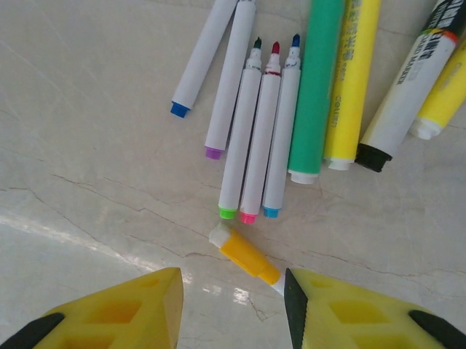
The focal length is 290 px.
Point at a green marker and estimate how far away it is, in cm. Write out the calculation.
Location: (317, 87)
Edge pixels: (299, 88), (330, 93)
Span in the image = sqrt((330 - 299)**2 + (93 - 88)**2) = 31 px
True span ~ 1.4 cm
Depth = focal length * true span / span in the image = 290 * 1.4 / 31 = 13.1 cm
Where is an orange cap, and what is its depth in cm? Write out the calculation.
Location: (247, 256)
Edge pixels: (242, 268), (258, 249)
Span in the image = sqrt((258 - 242)**2 + (268 - 249)**2) = 25 px
True span ~ 1.3 cm
Depth = focal length * true span / span in the image = 290 * 1.3 / 25 = 15.1 cm
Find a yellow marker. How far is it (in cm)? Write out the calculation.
Location: (353, 81)
Edge pixels: (334, 81), (367, 86)
Span in the image = sqrt((367 - 334)**2 + (86 - 81)**2) = 33 px
True span ~ 1.5 cm
Depth = focal length * true span / span in the image = 290 * 1.5 / 33 = 13.2 cm
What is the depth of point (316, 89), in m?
0.128
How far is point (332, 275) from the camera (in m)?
0.158
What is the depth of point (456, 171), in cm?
14.8
